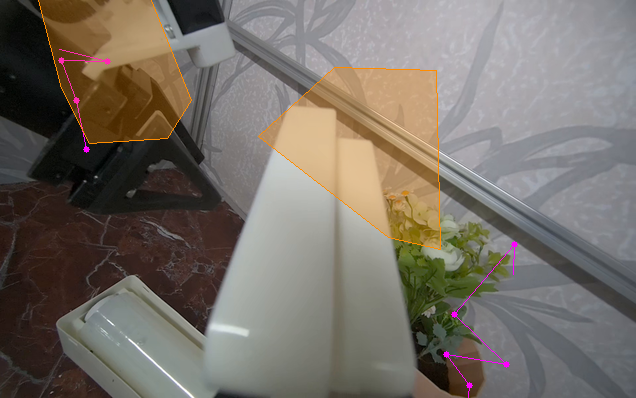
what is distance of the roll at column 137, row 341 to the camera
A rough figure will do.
278 mm.
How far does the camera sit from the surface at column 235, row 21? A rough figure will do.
568 mm.
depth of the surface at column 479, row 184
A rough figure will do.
335 mm.
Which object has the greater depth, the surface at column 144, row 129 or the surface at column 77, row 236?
The surface at column 77, row 236.
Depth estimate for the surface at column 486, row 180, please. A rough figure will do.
329 mm.
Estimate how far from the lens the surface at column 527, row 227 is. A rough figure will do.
313 mm.
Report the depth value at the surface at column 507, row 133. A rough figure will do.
340 mm.
